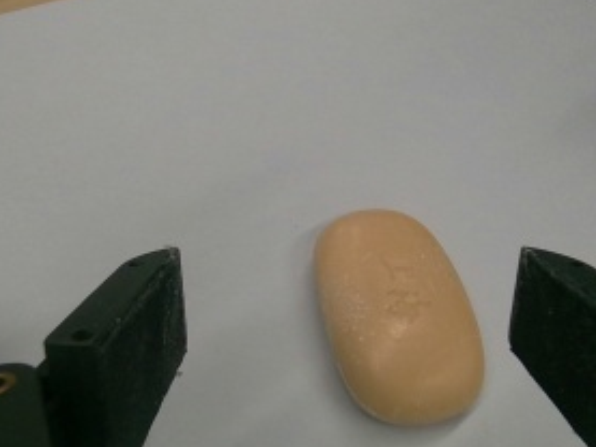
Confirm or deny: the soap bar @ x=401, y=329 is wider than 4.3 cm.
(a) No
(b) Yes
b
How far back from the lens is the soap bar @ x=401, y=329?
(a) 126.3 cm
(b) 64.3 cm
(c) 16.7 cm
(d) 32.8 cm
c
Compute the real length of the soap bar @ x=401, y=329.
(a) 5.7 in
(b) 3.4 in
b
